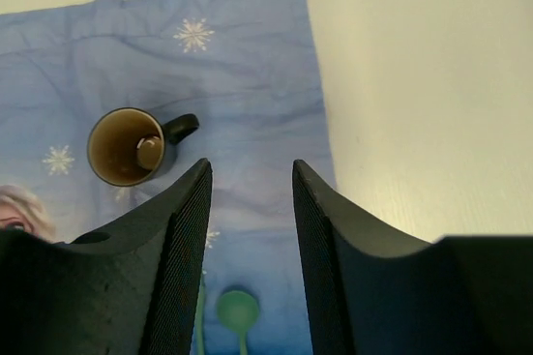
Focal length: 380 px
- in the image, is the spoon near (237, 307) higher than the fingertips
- No
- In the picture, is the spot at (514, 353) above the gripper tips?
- No
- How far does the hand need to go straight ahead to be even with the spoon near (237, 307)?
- Around 1.6 centimetres
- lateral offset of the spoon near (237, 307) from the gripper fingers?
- 1.6 centimetres to the left
